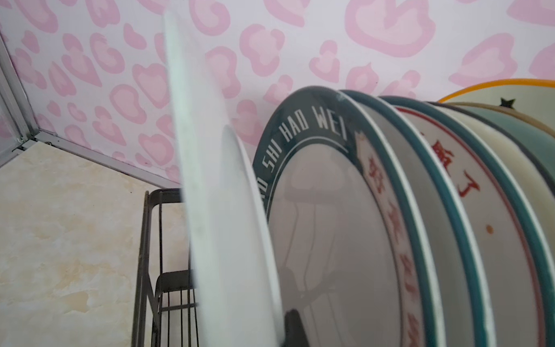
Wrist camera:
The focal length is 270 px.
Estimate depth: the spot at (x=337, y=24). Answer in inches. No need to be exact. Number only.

13

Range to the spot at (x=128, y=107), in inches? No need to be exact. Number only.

19

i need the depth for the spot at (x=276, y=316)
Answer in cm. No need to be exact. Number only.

8

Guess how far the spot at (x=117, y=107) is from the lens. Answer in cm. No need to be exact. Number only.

49

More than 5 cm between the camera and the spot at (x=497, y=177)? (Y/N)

Y

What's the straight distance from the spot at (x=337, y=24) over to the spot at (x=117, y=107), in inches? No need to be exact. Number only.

16

